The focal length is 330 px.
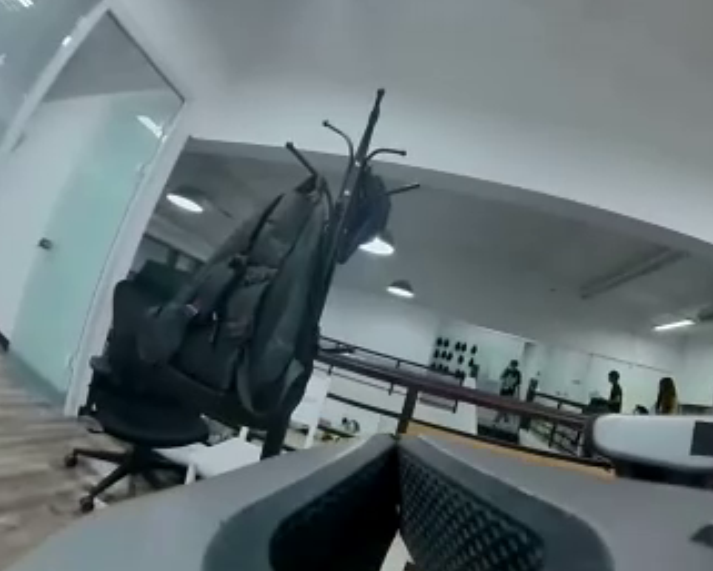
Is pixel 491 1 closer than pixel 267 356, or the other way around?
pixel 267 356

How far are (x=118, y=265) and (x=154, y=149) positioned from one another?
79.3cm

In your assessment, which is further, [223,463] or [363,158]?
[223,463]

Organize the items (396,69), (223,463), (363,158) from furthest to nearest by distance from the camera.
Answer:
(396,69), (223,463), (363,158)

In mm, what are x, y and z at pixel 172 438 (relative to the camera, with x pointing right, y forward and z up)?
(-771, 1265, -635)

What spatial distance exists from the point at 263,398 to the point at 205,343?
0.507ft

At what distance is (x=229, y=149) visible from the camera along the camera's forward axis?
228.8 cm

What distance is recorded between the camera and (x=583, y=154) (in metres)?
1.674

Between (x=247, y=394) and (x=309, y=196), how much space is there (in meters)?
0.457

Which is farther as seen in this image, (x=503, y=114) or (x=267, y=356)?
(x=503, y=114)

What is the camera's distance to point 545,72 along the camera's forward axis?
6.254 ft

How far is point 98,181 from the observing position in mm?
1896

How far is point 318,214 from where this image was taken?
750mm

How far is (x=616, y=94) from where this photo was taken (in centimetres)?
176.2

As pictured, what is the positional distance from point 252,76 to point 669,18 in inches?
125.57

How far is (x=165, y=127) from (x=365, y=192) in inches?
77.92

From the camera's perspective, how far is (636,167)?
1594mm

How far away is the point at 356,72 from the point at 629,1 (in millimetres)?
2080

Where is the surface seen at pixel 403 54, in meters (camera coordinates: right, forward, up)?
(0.317, 2.184, 1.736)

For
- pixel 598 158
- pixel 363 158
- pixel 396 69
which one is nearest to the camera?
pixel 363 158

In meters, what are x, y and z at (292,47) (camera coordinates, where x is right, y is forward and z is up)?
(-0.559, 2.353, 1.905)

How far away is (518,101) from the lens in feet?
6.130

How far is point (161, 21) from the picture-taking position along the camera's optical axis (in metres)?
1.584
